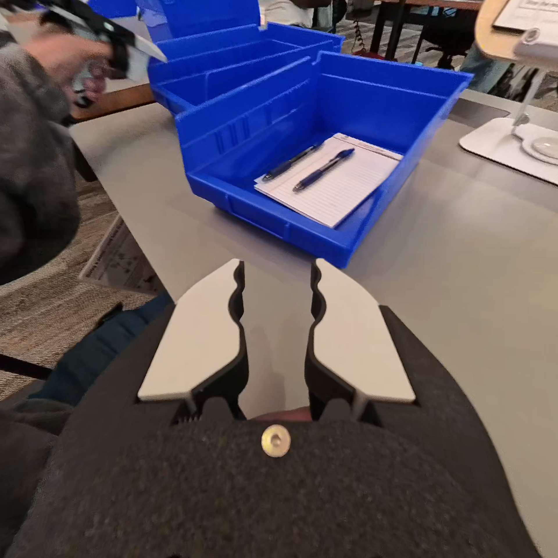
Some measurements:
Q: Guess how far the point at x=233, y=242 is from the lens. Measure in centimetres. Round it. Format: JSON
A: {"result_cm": 27}
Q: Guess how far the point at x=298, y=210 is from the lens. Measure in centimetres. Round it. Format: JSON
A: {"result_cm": 29}
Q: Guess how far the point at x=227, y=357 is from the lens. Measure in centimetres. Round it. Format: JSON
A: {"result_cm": 7}
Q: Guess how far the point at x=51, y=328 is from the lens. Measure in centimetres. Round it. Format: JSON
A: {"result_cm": 98}
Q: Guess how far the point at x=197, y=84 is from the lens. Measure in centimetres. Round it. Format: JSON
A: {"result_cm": 48}
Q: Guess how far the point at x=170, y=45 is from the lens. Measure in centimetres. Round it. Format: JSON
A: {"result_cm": 42}
